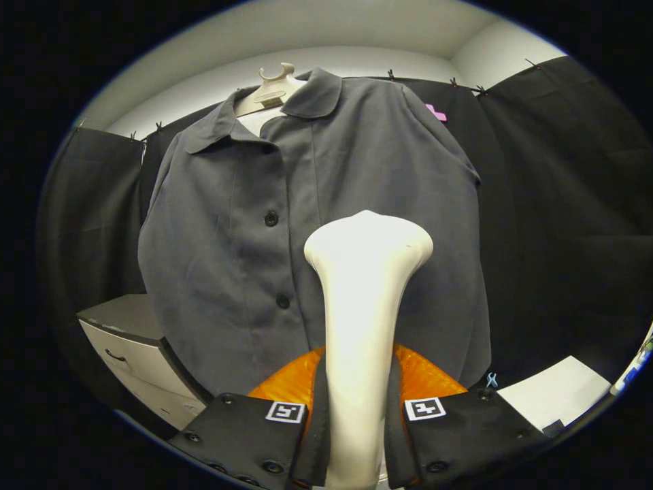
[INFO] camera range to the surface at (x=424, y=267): 0.197 m.
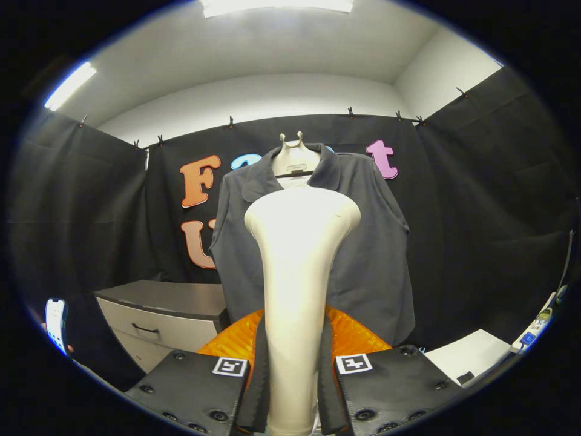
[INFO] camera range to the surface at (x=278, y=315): 0.100 m.
